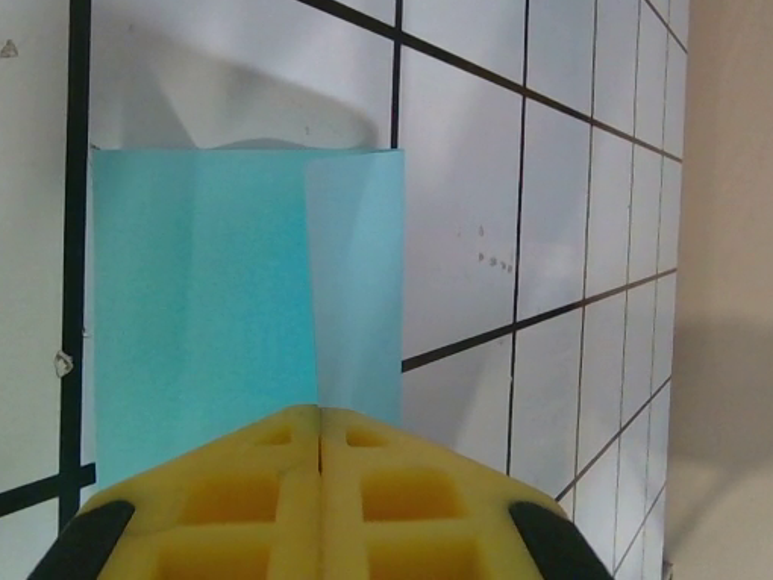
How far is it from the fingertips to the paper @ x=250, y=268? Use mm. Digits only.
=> 38
